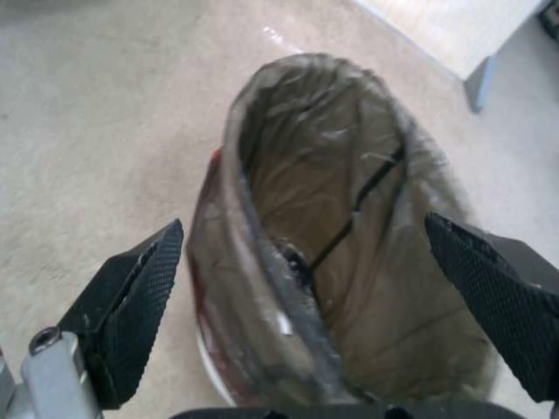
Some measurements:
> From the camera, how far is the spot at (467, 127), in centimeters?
Maybe 106.5cm.
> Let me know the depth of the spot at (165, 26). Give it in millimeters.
Its depth is about 589mm.
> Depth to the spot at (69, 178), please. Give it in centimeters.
39.5cm or so.
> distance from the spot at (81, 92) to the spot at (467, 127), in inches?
Estimated: 47.4in.
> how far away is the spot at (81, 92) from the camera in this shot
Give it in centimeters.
Roughly 45.3cm from the viewpoint.
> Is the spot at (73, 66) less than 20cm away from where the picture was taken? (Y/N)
N.
